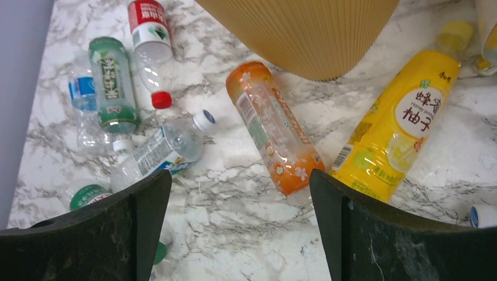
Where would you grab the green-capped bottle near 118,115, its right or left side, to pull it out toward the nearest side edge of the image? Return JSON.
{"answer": "left"}
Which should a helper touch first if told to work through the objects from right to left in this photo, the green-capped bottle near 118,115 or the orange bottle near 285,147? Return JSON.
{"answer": "the orange bottle"}
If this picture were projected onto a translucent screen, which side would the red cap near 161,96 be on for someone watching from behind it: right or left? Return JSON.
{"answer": "right"}
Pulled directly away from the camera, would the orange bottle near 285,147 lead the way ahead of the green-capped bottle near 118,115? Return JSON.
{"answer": "no"}
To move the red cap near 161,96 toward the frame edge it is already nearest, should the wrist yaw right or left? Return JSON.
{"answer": "right"}
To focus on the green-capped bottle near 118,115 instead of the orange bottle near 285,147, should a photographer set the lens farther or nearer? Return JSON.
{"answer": "farther"}
